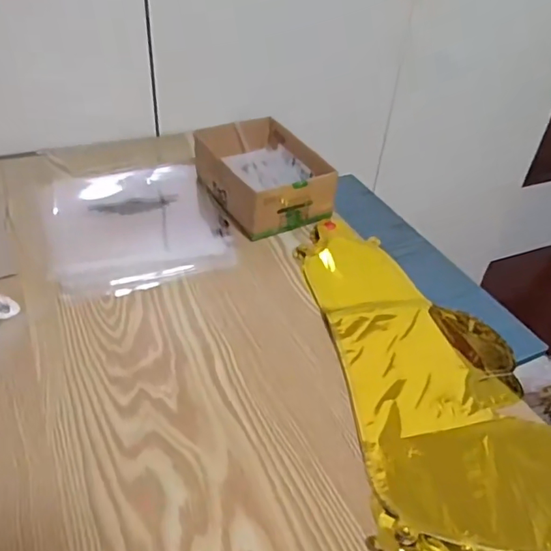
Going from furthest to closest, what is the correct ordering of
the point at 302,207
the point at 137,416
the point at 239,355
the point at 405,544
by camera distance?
the point at 302,207 > the point at 239,355 > the point at 137,416 > the point at 405,544

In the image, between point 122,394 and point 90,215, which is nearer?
point 122,394

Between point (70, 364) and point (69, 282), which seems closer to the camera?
point (70, 364)

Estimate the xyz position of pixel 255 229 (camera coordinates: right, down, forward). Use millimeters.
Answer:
(-24, -55, 623)

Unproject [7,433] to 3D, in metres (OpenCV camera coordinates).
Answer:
(-0.218, 0.128, 0.424)

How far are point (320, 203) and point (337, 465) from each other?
33.9 cm

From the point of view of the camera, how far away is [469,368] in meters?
0.508

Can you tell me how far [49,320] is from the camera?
0.521 metres

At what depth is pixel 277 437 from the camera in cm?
43.7

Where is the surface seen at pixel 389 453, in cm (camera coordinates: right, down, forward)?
(9.3, 14.5, 42.6)

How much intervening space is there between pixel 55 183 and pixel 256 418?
465 millimetres

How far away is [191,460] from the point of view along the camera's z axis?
1.361ft

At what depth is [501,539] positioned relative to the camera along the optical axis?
38.1cm

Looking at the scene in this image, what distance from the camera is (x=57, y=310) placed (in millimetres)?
531

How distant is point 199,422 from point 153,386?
0.059m

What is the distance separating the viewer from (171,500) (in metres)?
0.391

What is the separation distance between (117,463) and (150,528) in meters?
0.060

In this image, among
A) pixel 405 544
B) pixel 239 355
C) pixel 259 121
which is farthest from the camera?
pixel 259 121

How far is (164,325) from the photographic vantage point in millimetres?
528

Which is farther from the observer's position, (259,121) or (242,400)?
(259,121)

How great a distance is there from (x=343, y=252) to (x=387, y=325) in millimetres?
136

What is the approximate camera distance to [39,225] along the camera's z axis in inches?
25.07

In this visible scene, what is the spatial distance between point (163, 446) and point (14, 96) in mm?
627
